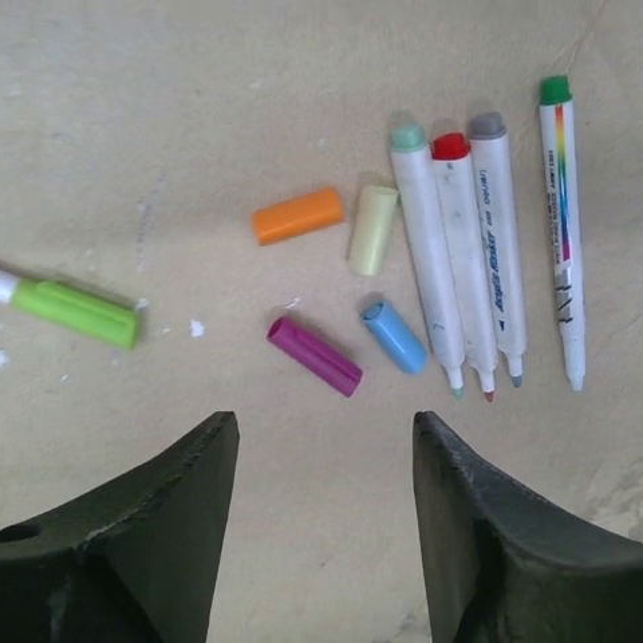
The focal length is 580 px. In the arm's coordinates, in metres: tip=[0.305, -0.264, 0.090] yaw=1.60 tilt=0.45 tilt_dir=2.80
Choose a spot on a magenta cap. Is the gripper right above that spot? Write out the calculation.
Magenta cap: at (296, 340)
Spot straight below the gripper: (302, 307)
Gap right in the image ≈ -0.003 m
Gap up in the image ≈ -0.010 m
Image right, in the arm's axes = (cos(yaw), sin(yaw)) = (cos(1.60), sin(1.60)) = (-0.029, 1.000)
Image up, in the arm's axes = (-sin(yaw), cos(yaw)) = (-1.000, -0.029)
Move = gap right × image right + gap up × image up = -0.003 × (-0.029, 1.000) + (-0.010) × (-1.000, -0.029) = (0.010, -0.003) m
Goal = tip + move = (0.305, -0.264) + (0.010, -0.003) = (0.315, -0.267) m
Length of the move = √(0.010² + (-0.003)²) = 0.010 m
Lined up (within 0.02 m)? 0.010 < 0.02, so yes
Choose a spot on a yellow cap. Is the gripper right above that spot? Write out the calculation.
Yellow cap: at (379, 197)
Spot straight below the gripper: (302, 307)
Gap right in the image ≈ 0.026 m
Gap up in the image ≈ 0.042 m
Image right, in the arm's axes = (cos(yaw), sin(yaw)) = (cos(1.60), sin(1.60)) = (-0.029, 1.000)
Image up, in the arm's axes = (-sin(yaw), cos(yaw)) = (-1.000, -0.029)
Move = gap right × image right + gap up × image up = 0.026 × (-0.029, 1.000) + 0.042 × (-1.000, -0.029) = (-0.043, 0.025) m
Goal = tip + move = (0.305, -0.264) + (-0.043, 0.025) = (0.262, -0.239) m
Length of the move = √((-0.043)² + 0.025²) = 0.050 m
Lined up (within 0.02 m)? 0.050 ≥ 0.02, so no
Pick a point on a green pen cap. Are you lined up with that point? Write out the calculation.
Green pen cap: at (47, 300)
Spot straight below the gripper: (302, 307)
Gap right in the image ≈ -0.086 m
Gap up in the image ≈ 0.012 m
Image right, in the arm's axes = (cos(yaw), sin(yaw)) = (cos(1.60), sin(1.60)) = (-0.029, 1.000)
Image up, in the arm's axes = (-sin(yaw), cos(yaw)) = (-1.000, -0.029)
Move = gap right × image right + gap up × image up = -0.086 × (-0.029, 1.000) + 0.012 × (-1.000, -0.029) = (-0.010, -0.086) m
Goal = tip + move = (0.305, -0.264) + (-0.010, -0.086) = (0.295, -0.350) m
Length of the move = √((-0.010)² + (-0.086)²) = 0.087 m
Lined up (within 0.02 m)? 0.087 ≥ 0.02, so no
